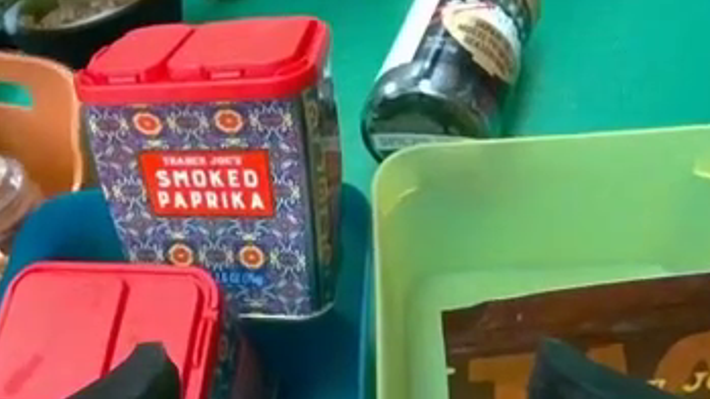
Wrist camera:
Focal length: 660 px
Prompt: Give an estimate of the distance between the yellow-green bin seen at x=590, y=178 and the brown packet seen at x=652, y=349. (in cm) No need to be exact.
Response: Roughly 12cm.

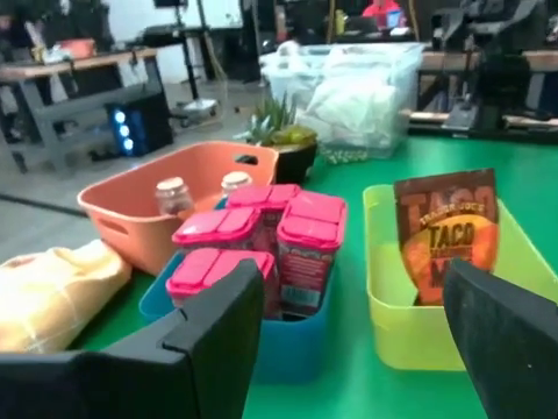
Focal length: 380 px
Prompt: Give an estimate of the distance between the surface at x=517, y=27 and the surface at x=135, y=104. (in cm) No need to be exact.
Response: Roughly 374cm.

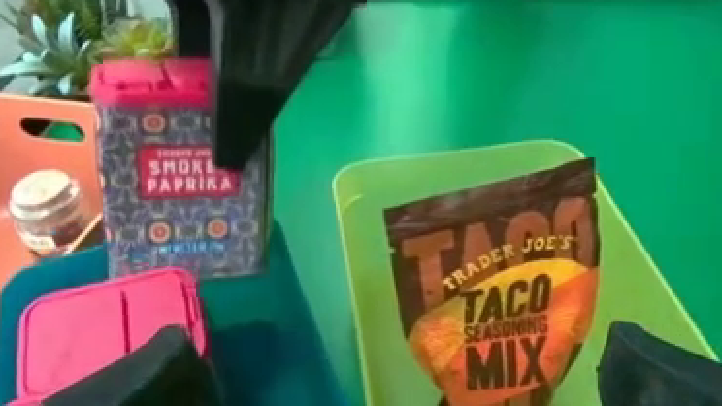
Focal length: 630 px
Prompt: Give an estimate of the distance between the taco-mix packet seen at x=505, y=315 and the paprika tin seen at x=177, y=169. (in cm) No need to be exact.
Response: Roughly 13cm.

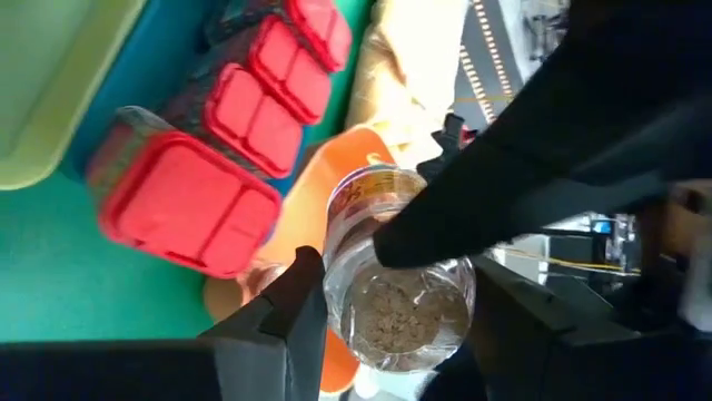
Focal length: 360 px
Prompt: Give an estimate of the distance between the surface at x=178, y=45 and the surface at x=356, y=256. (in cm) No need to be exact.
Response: Roughly 25cm.

